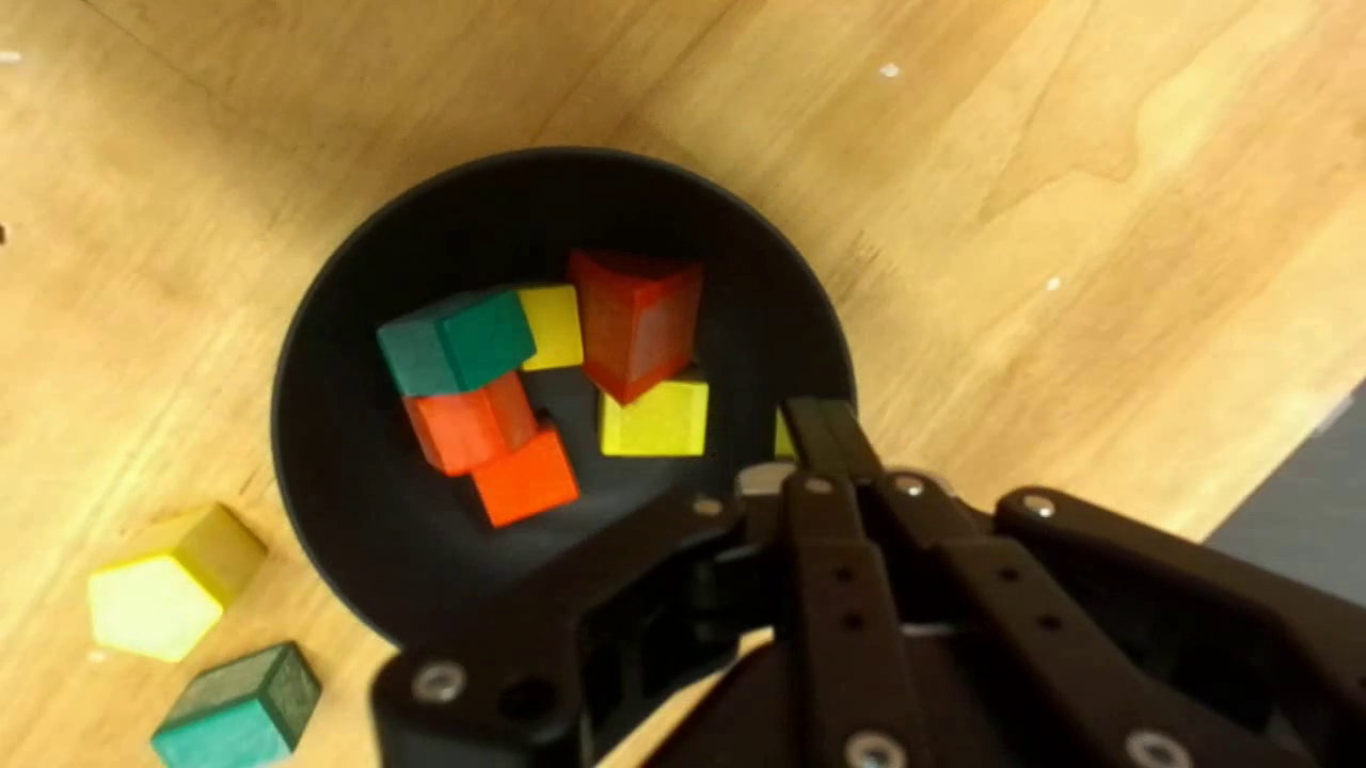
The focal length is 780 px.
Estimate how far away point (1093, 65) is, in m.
0.284
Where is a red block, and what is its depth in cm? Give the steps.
Pixel: (637, 291)
Endpoints: (621, 402), (637, 256)
Apparent size = sqrt((637 - 621)^2 + (402 - 256)^2) = 147 px
True size: about 4.9 cm
Distance from the camera = focal length * true size / apparent size = 780 * 4.9 / 147 = 26.0 cm
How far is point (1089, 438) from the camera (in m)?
0.329
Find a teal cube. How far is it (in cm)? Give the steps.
Pixel: (462, 339)
Endpoints: (391, 370), (526, 320)
Apparent size = sqrt((526 - 391)^2 + (370 - 320)^2) = 144 px
True size: about 4.4 cm
Distance from the camera = focal length * true size / apparent size = 780 * 4.4 / 144 = 23.8 cm
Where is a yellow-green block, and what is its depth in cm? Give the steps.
Pixel: (652, 428)
Endpoints: (600, 416), (705, 416)
Apparent size = 705 - 600 = 105 px
True size: about 3.7 cm
Distance from the camera = focal length * true size / apparent size = 780 * 3.7 / 105 = 27.5 cm
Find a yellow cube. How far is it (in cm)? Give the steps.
Pixel: (163, 593)
Endpoints: (130, 544), (211, 625)
Apparent size = sqrt((211 - 130)^2 + (625 - 544)^2) = 115 px
True size: about 3.9 cm
Distance from the camera = focal length * true size / apparent size = 780 * 3.9 / 115 = 26.5 cm
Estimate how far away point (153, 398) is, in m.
0.272
